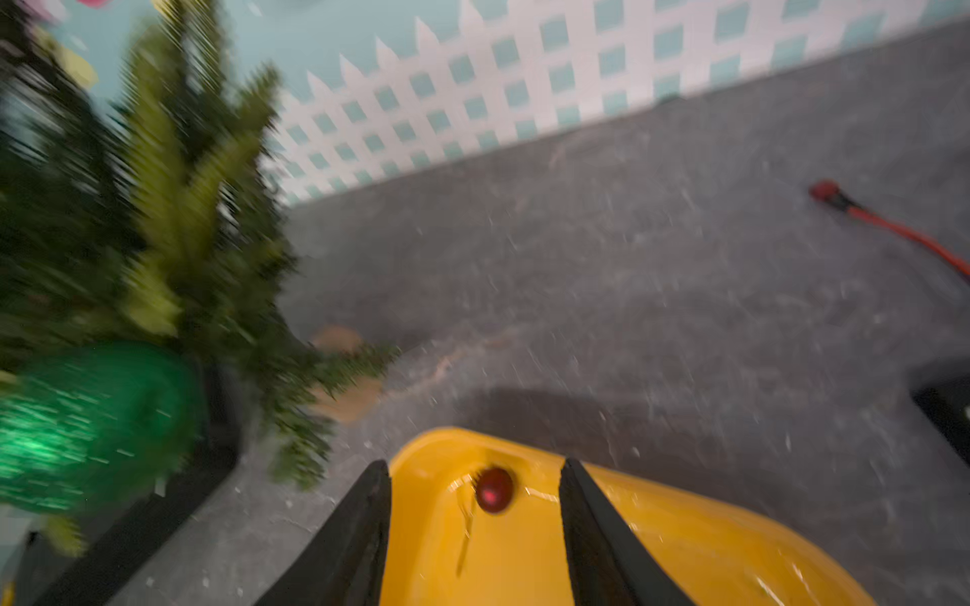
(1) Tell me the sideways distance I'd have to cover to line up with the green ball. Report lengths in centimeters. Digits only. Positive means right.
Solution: -13.3
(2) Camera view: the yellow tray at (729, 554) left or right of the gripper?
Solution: right
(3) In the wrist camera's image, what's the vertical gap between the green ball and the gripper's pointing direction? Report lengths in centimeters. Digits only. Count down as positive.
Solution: -0.3
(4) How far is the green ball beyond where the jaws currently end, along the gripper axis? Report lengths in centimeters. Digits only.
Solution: 2.4
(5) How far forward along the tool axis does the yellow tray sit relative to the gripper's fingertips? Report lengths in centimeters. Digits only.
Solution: 4.6
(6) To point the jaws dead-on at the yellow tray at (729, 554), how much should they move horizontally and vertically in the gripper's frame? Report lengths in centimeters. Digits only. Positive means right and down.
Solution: [13.3, 11.4]
